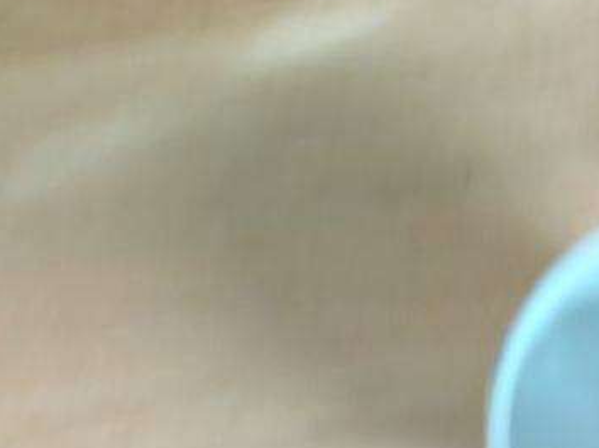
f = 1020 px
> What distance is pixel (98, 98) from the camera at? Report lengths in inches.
10.5
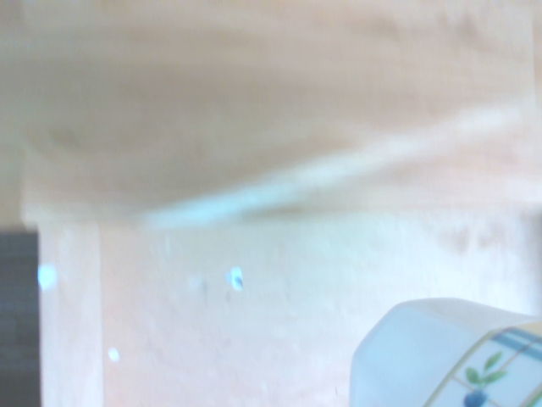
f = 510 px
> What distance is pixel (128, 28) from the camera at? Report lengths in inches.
10.1
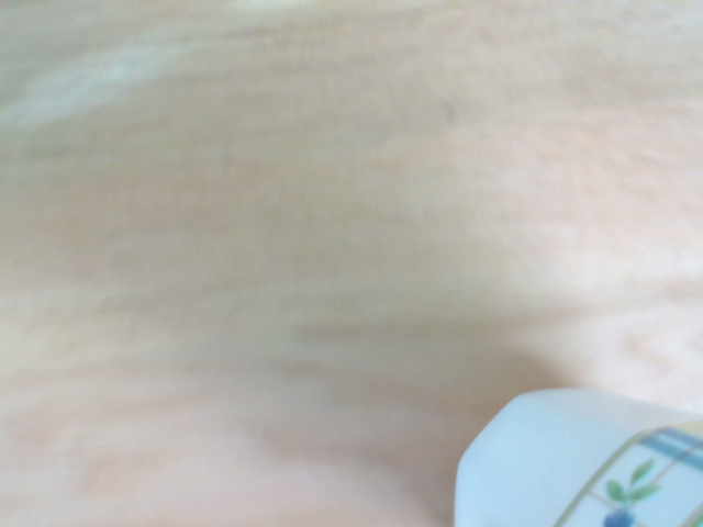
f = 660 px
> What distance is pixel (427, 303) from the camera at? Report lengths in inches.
7.2
